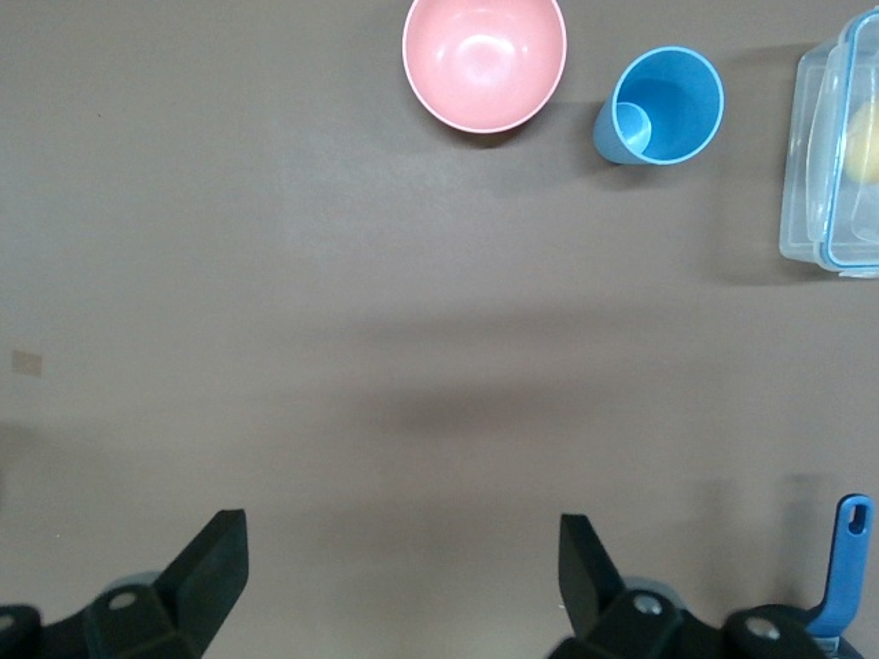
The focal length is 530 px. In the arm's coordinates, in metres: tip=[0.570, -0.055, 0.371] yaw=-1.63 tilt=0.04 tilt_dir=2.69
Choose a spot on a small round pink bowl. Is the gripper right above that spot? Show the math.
Small round pink bowl: pixel (484, 61)
Going straight down, the gripper lands at: (433, 335)
Error right in the image: about 0.050 m
Error up in the image: about 0.250 m
Image right, in the arm's axes = (cos(yaw), sin(yaw)) = (cos(-1.63), sin(-1.63)) = (-0.059, -0.998)
Image up, in the arm's axes = (-sin(yaw), cos(yaw)) = (0.998, -0.059)
Move = error right * image right + error up * image up = 0.050 * (-0.059, -0.998) + 0.250 * (0.998, -0.059) = (0.247, -0.065) m
Target = tip + move = (0.570, -0.055) + (0.247, -0.065) = (0.817, -0.120) m
Length of the move = sqrt(0.247^2 + (-0.065)^2) = 0.255 m
Lined up (within 0.02 m)? 0.255 >= 0.02, so no
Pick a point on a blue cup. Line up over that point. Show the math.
Blue cup: pixel (661, 117)
Going straight down, the gripper lands at: (433, 335)
Error right in the image: about 0.206 m
Error up in the image: about 0.198 m
Image right, in the arm's axes = (cos(yaw), sin(yaw)) = (cos(-1.63), sin(-1.63)) = (-0.059, -0.998)
Image up, in the arm's axes = (-sin(yaw), cos(yaw)) = (0.998, -0.059)
Move = error right * image right + error up * image up = 0.206 * (-0.059, -0.998) + 0.198 * (0.998, -0.059) = (0.185, -0.217) m
Target = tip + move = (0.570, -0.055) + (0.185, -0.217) = (0.755, -0.272) m
Length of the move = sqrt(0.185^2 + (-0.217)^2) = 0.285 m
Already lined up (within 0.02 m)? 0.285 >= 0.02, so no
